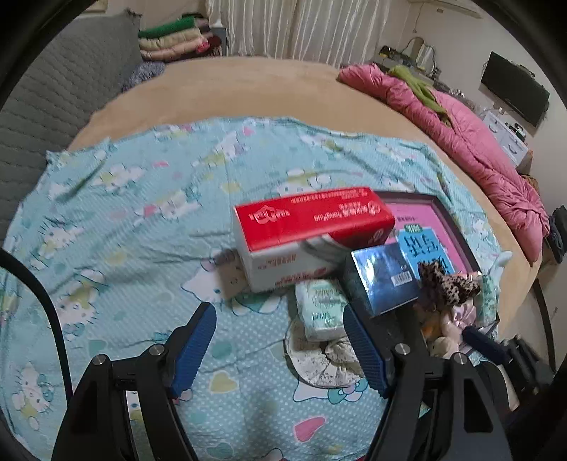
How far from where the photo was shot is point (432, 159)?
50.8 centimetres

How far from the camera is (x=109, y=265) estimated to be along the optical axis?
0.219 metres

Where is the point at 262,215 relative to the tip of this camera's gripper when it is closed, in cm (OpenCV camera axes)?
(-1.8, -6.6, 7.9)

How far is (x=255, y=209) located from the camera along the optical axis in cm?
21.3

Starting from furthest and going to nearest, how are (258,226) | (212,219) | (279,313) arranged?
(212,219), (279,313), (258,226)

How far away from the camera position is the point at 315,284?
0.237 metres

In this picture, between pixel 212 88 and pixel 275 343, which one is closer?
pixel 275 343

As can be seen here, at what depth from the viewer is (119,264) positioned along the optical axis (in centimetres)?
22.5

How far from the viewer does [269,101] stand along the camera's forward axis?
55.2 cm

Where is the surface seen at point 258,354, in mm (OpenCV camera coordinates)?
(-24, 111, 208)

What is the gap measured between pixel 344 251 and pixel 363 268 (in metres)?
0.028

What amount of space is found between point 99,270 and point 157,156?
0.259 metres

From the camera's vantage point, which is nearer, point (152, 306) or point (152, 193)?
point (152, 306)

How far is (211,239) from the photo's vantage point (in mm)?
275

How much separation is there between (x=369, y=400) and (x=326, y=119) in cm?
64.1

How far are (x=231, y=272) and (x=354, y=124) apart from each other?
57.1 centimetres

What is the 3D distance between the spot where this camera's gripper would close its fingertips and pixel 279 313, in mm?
113

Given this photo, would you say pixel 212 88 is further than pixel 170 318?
Yes

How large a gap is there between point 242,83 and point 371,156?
1.894ft

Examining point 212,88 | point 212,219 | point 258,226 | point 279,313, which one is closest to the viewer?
point 258,226

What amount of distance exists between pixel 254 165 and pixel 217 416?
1.252 ft

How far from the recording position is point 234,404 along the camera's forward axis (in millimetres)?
171

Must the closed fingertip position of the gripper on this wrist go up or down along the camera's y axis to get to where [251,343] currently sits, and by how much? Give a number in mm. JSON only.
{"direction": "down", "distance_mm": 65}

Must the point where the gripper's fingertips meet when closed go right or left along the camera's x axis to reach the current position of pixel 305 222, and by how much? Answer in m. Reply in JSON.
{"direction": "right", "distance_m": 0.023}

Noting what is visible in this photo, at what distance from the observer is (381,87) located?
28.63 inches

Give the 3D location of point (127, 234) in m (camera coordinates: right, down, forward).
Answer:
(-0.214, -0.018, 0.248)

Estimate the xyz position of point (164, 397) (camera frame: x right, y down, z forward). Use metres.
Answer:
(-0.038, 0.049, 0.051)
